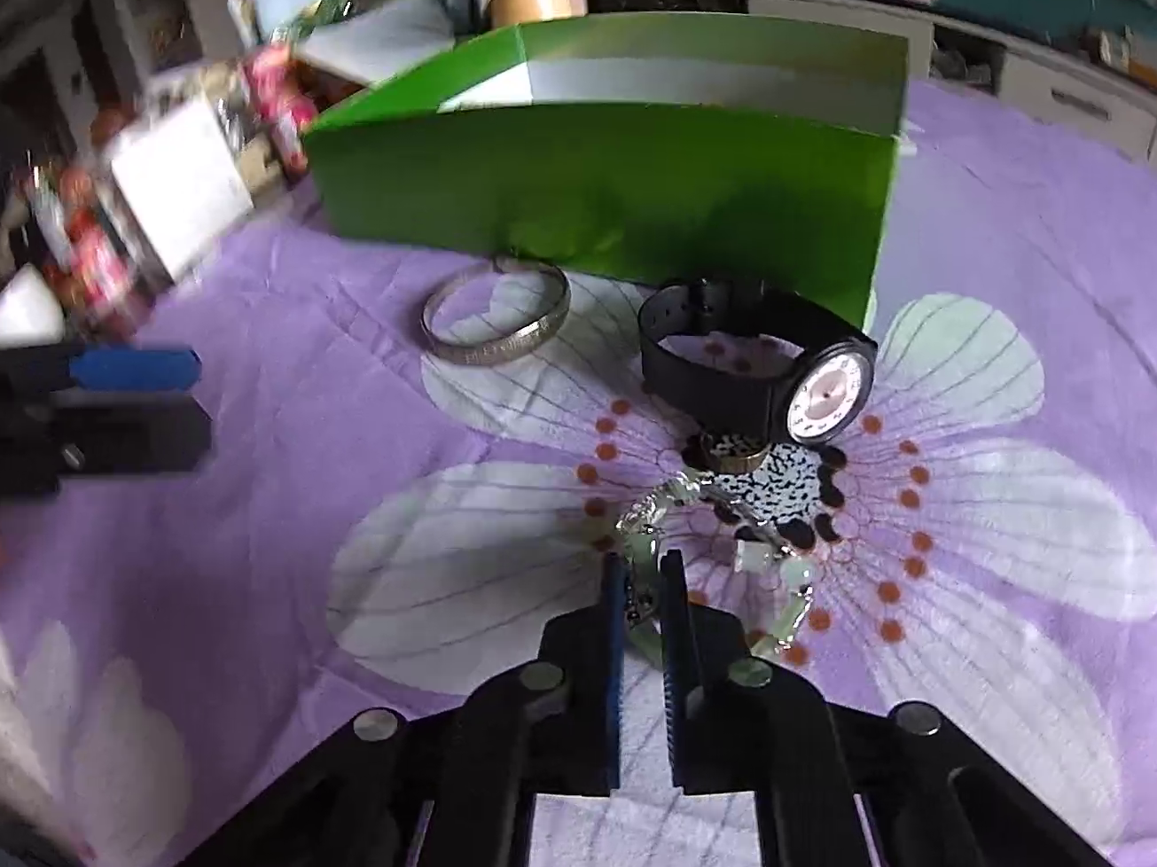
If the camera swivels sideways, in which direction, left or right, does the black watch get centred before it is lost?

right

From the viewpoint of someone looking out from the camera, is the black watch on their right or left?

right

